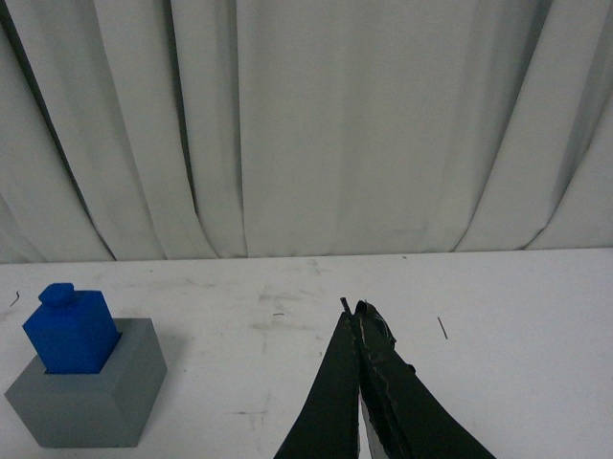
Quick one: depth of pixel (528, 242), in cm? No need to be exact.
Close to 62 centimetres.
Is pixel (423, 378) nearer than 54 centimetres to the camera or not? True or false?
True
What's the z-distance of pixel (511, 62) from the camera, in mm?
Close to 462 millimetres.
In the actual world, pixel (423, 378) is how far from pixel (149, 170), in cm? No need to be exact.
About 41 centimetres apart.
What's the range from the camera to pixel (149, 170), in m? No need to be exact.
Looks like 0.49 metres.
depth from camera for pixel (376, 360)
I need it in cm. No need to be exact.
It's about 8 centimetres away.
